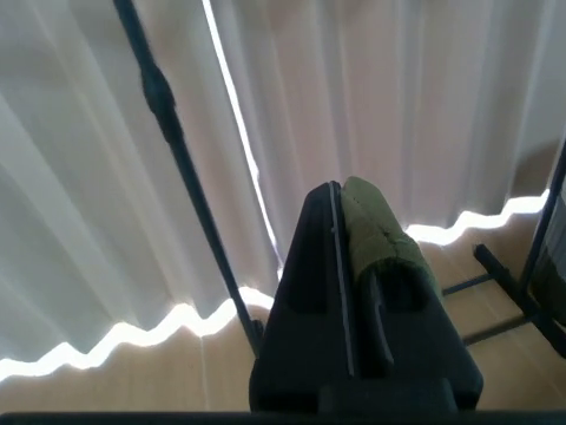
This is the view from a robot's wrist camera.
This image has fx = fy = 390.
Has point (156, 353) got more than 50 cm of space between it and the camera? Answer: yes
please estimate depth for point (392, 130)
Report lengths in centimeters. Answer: 95.3 cm
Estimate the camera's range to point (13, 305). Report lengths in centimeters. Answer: 103.4 cm
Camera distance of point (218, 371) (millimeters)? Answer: 1056 mm
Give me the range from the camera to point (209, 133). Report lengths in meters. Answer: 0.862 m
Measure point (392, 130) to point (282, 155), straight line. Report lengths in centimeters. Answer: 28.6 cm
